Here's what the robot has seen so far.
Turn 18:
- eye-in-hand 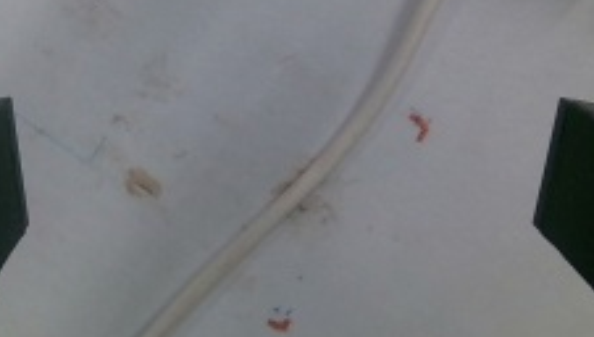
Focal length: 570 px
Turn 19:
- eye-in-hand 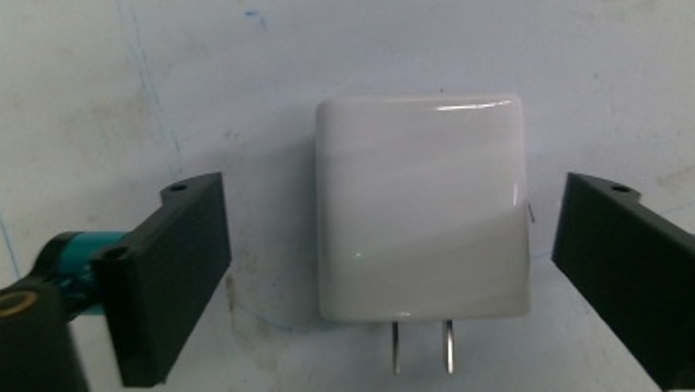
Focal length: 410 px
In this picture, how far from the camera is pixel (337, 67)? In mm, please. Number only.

115

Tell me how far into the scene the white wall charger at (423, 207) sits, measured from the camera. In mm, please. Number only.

91

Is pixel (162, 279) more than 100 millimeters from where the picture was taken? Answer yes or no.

no

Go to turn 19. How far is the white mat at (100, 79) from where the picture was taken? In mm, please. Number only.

118

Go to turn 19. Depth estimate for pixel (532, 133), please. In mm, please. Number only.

112

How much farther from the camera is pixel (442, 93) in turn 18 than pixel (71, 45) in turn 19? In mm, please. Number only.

108

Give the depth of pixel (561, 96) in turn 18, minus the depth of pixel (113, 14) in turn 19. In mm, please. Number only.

110

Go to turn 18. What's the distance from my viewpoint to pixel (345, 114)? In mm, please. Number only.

227

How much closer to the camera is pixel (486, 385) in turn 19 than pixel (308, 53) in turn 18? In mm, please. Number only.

114

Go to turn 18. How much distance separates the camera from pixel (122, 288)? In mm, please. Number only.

233

